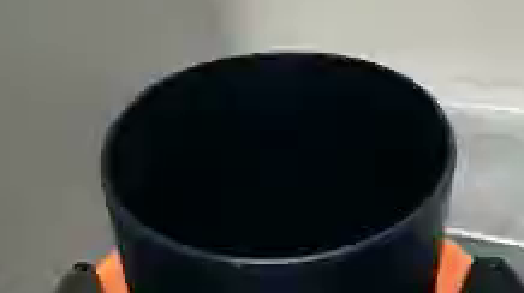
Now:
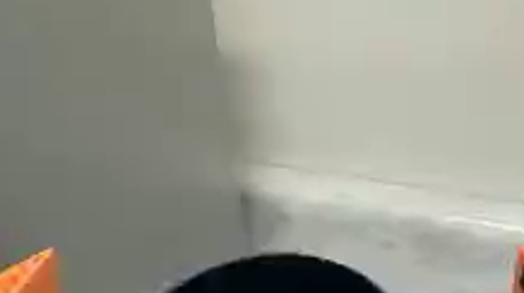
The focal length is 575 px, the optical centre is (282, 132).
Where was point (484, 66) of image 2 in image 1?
out of view
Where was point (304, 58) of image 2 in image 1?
out of view
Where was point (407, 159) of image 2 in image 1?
[408, 44]
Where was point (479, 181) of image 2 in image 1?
[488, 65]
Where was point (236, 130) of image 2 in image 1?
[220, 23]
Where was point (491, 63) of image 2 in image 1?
out of view
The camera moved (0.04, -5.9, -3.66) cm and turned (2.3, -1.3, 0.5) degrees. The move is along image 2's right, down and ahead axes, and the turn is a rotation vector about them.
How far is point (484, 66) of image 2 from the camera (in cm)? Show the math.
Same point in image 1: out of view, so can't triangulate
Depth by eye ≈ 34.2 cm
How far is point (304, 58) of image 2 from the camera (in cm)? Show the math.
Same point in image 1: out of view, so can't triangulate
Depth by eye ≈ 39.6 cm
